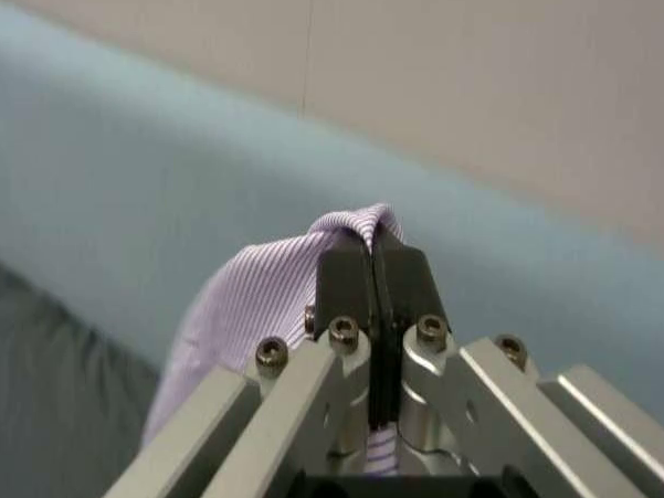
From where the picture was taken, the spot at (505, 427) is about 68 millimetres away.
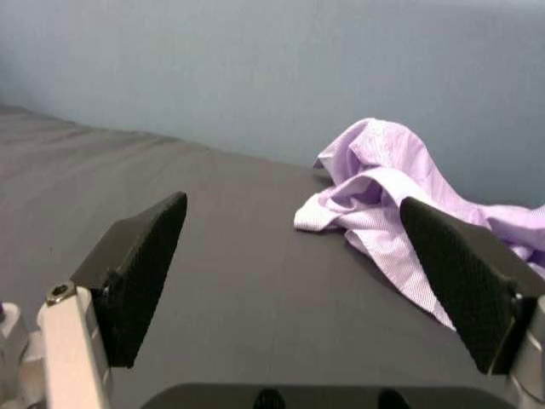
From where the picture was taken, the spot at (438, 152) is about 695 millimetres away.
